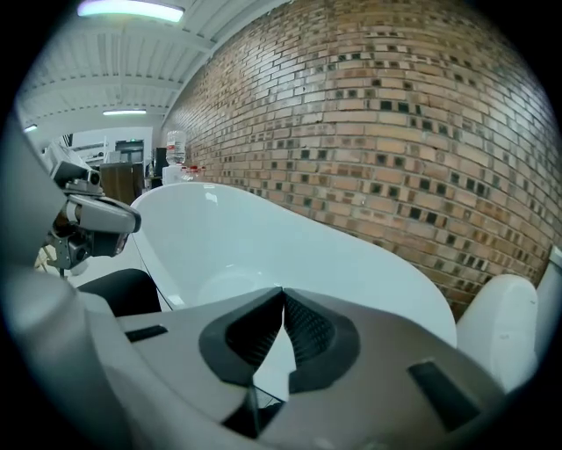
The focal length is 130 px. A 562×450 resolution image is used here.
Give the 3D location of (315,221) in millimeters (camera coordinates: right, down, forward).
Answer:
(170, -4, 634)

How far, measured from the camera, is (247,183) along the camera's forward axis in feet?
3.03

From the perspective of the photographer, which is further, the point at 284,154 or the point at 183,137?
the point at 183,137

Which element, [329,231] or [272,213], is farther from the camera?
[272,213]

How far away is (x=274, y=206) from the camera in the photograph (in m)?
0.77

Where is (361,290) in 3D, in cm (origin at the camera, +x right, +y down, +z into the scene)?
(35.1, 29.6, 48.9)

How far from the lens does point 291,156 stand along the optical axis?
2.195ft

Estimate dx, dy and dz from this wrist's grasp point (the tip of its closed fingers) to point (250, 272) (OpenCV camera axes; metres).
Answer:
(-0.188, 0.264, 0.705)

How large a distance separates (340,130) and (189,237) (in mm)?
981

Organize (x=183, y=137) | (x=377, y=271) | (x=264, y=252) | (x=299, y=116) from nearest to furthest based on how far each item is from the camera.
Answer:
(x=377, y=271) → (x=299, y=116) → (x=264, y=252) → (x=183, y=137)

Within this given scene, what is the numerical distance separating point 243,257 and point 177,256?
15.83 inches

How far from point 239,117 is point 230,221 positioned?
80.3 centimetres

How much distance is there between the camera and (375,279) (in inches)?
17.83

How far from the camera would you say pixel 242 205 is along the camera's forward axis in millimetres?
842

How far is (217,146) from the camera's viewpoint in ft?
3.52

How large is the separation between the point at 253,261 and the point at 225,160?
2.868ft

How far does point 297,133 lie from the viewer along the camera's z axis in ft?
2.02

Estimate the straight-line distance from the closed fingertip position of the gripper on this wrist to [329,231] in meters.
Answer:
0.53

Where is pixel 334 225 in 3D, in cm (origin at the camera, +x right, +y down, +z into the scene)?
(25.9, 1.3, 62.0)

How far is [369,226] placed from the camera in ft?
1.71

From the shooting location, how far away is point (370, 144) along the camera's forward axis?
17.30 inches

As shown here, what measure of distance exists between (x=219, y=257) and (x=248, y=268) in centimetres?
20.3

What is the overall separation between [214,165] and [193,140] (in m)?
0.78

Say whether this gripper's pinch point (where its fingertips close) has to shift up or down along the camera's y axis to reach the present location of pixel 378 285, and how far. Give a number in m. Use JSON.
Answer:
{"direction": "down", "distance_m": 0.201}

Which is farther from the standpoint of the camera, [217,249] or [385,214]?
[217,249]

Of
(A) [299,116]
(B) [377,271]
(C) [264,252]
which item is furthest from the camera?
(C) [264,252]

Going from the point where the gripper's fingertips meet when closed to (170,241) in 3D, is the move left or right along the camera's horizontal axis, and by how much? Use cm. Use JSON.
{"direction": "left", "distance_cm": 61.3}
